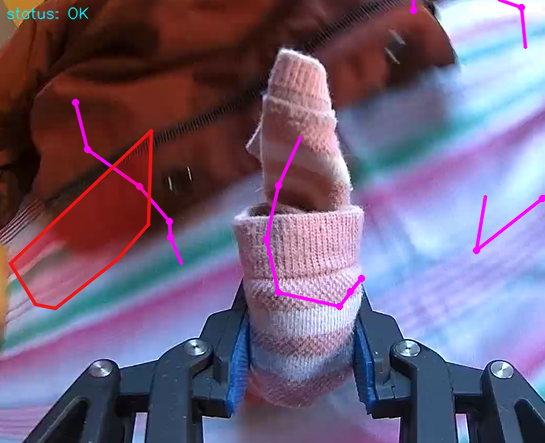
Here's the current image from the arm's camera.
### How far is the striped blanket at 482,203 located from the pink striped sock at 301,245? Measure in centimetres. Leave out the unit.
9.4

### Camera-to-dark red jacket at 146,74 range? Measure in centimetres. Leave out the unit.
14.6

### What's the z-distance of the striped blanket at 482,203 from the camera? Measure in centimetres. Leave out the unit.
12.0

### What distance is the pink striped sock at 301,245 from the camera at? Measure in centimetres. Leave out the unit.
8.4

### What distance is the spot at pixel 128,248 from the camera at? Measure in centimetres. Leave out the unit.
16.9

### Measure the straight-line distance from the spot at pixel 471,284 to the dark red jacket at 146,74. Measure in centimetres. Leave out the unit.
18.4

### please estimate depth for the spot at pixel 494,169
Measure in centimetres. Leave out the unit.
12.3

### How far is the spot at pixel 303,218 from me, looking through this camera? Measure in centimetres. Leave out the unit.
8.4

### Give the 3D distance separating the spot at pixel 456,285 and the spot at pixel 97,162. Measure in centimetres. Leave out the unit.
18.8

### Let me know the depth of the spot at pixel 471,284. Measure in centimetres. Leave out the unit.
11.0

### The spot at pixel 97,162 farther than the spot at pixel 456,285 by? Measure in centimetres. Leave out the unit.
4.6

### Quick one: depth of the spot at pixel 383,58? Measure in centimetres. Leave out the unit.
12.1

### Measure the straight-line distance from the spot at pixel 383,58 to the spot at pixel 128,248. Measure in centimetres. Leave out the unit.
16.4

